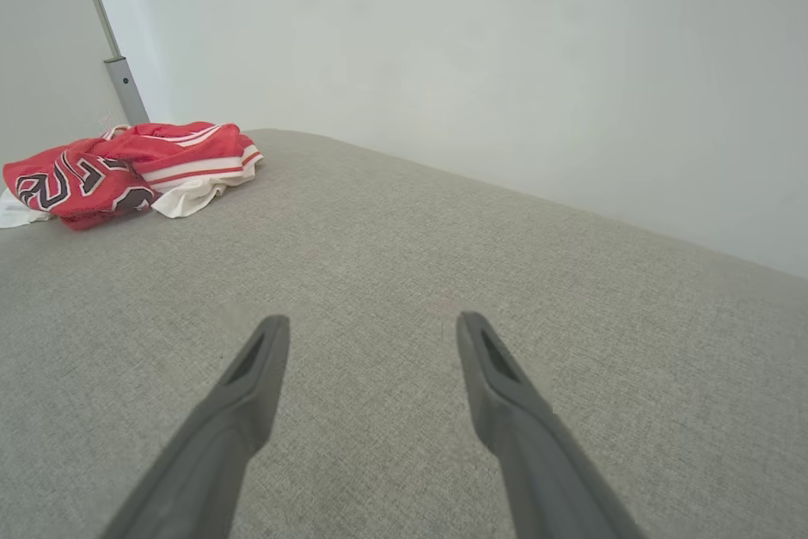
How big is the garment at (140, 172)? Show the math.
Physical span ≈ 20.8 cm
Opposite edges: (9, 189), (261, 157)
Apparent span = √((261 - 9)² + (189 - 157)²) = 254 px
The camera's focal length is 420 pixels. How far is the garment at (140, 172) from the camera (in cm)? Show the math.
Distance = focal length · physical span / apparent span = 420 · 20.8 / 254 = 34.4 cm
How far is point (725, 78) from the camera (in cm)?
34.9
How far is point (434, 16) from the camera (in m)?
0.49
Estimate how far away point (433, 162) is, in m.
0.59
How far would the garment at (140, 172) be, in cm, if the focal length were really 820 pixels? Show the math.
Distance = focal length · physical span / apparent span = 820 · 20.8 / 254 = 67.1 cm
